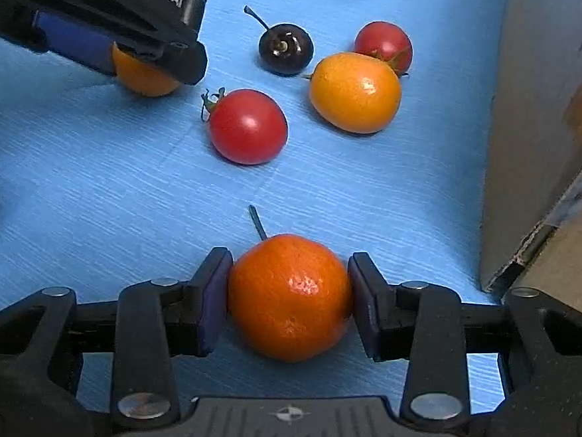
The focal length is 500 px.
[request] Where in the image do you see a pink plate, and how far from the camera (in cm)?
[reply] Pink plate not found
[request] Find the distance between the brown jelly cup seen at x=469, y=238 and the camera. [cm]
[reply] Not in the image
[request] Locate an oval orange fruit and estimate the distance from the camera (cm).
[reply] x=354, y=92, 21.4 centimetres
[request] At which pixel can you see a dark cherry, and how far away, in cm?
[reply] x=287, y=49, 24.3 centimetres
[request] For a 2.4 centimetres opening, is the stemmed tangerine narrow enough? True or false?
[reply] False
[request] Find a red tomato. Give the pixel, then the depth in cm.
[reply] x=248, y=127, 19.9 centimetres
